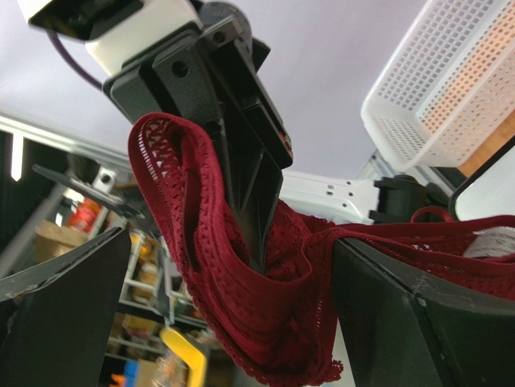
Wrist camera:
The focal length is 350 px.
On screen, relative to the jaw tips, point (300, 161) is higher.
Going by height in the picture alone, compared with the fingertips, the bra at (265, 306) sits lower.
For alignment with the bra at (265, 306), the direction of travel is right.
